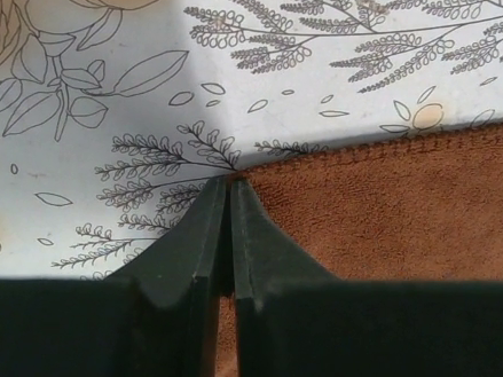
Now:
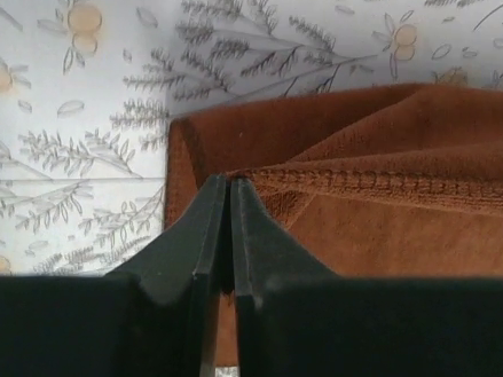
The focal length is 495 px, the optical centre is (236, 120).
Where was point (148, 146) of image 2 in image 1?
hidden
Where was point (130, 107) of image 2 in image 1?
hidden
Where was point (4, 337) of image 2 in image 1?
on the gripper
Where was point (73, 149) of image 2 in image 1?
hidden
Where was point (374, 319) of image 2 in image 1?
on the gripper
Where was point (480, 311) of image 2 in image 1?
on the gripper
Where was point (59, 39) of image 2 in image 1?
out of view
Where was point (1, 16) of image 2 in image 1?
out of view
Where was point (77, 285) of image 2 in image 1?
on the gripper
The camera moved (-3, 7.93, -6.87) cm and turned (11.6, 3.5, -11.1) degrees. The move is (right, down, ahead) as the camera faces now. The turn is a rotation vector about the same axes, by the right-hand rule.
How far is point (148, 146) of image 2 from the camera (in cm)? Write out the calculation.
Match in image 1: hidden, so can't triangulate
Estimated depth ≈ 22.4 cm
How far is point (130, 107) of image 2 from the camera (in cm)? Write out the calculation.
Match in image 1: hidden, so can't triangulate
Estimated depth ≈ 21.4 cm
